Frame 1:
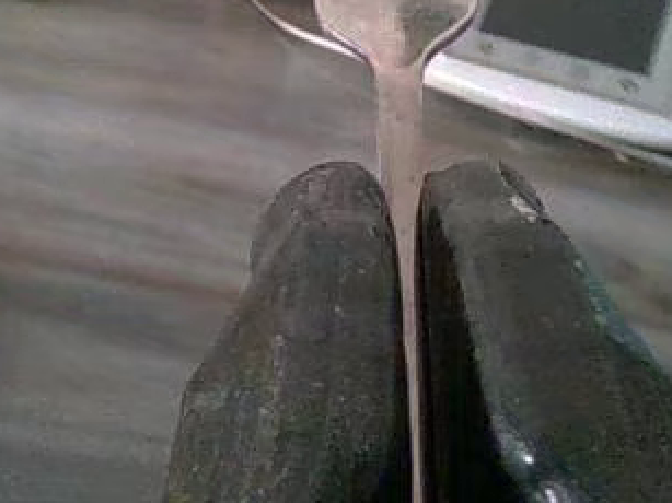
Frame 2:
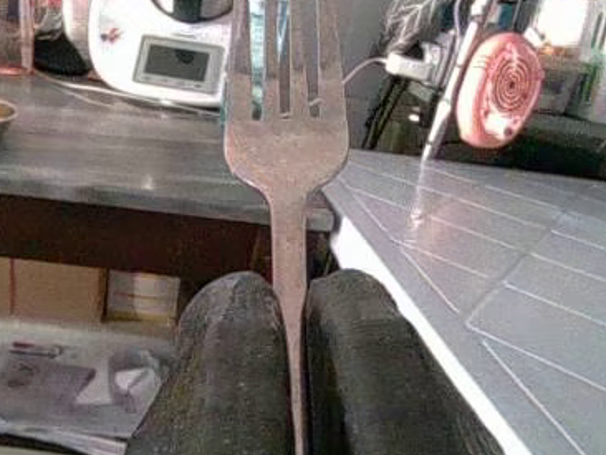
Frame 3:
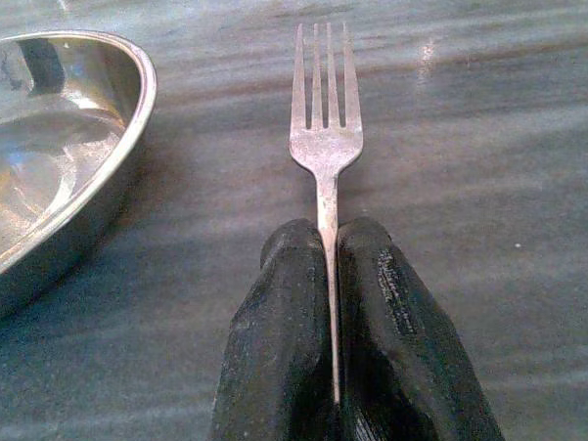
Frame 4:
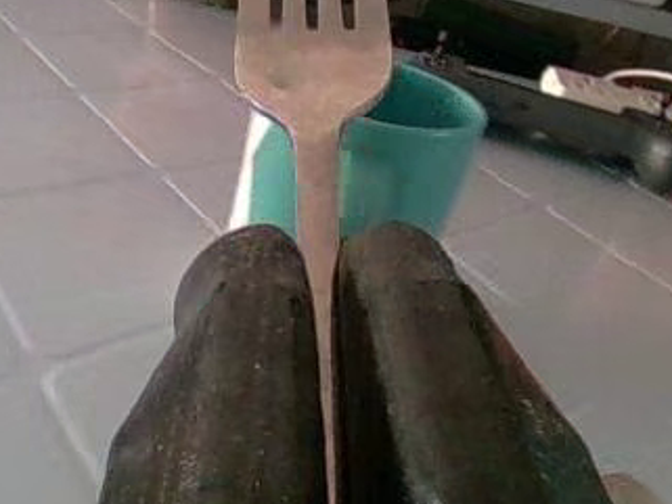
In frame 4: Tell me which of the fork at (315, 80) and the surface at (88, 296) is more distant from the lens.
The surface at (88, 296).
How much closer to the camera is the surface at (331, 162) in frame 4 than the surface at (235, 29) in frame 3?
0.097 m.
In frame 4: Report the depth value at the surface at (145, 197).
0.380 m.
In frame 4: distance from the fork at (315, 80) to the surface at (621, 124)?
0.484 m.
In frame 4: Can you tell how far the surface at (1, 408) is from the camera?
0.243 m.
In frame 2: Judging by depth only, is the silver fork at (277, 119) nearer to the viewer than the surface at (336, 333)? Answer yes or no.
No.
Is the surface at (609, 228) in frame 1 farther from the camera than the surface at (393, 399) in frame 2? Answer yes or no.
Yes.
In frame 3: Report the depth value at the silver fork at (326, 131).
0.132 m.
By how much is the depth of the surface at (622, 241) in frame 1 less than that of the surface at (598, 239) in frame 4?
0.090 m.
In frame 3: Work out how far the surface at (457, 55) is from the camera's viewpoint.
0.167 m.
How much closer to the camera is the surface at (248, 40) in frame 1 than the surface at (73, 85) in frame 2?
0.463 m.
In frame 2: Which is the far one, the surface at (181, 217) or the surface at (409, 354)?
The surface at (181, 217).
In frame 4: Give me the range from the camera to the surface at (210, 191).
0.403 m.
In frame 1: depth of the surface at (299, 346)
0.065 m.
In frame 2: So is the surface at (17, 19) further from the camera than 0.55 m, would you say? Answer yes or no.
Yes.
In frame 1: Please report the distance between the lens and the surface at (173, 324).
0.291 m.
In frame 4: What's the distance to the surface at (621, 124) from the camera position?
0.566 m.
